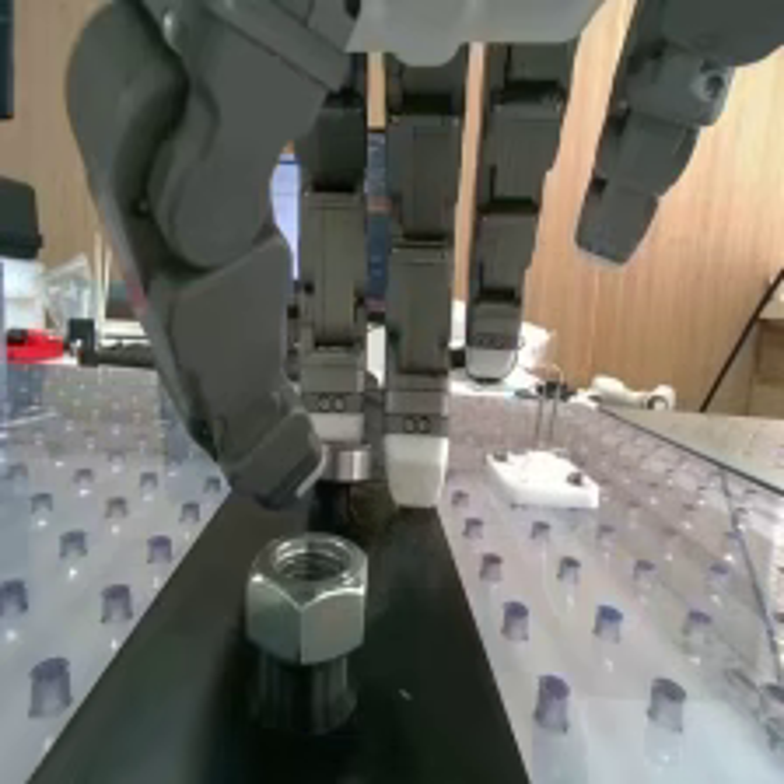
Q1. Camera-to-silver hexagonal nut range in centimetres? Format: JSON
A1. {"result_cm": 7.0}

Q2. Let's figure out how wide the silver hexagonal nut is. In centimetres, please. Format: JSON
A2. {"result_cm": 1.8}

